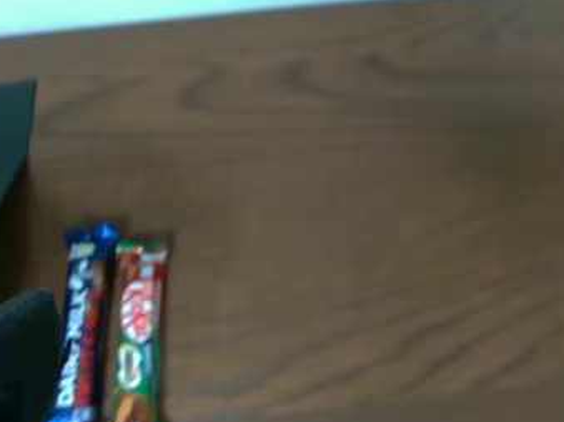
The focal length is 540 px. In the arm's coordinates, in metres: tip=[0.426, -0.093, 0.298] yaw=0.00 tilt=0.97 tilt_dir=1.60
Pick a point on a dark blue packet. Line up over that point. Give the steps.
Dark blue packet: at (89, 240)
Going straight down, the gripper lands at: (334, 419)
Gap right in the image ≈ -0.182 m
Gap up in the image ≈ 0.118 m
Image right, in the arm's axes = (cos(yaw), sin(yaw)) = (cos(0.00), sin(0.00)) = (1.000, 0.000)
Image up, in the arm's axes = (-sin(yaw), cos(yaw)) = (0.000, 1.000)
Move = gap right · image right + gap up · image up = -0.182 · (1.000, 0.000) + 0.118 · (0.000, 1.000) = (-0.182, 0.118) m
Target = tip + move = (0.426, -0.093) + (-0.182, 0.118) = (0.244, 0.025) m
Length of the move = √((-0.182)² + 0.118²) = 0.217 m
Lined up to begin with (within 0.02 m)? 0.217 ≥ 0.02, so no
